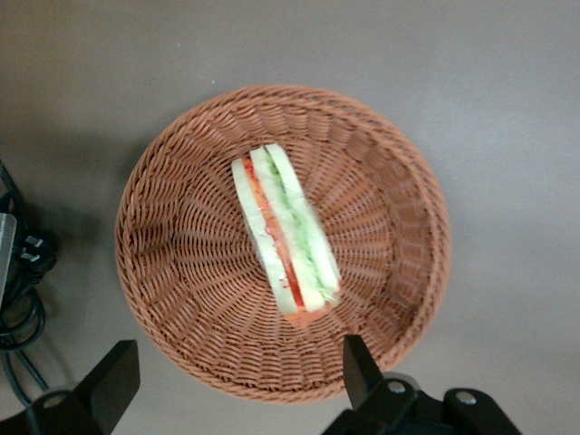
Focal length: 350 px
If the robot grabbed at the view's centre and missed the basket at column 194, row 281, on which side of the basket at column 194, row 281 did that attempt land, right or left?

right

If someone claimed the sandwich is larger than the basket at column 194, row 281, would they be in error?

yes

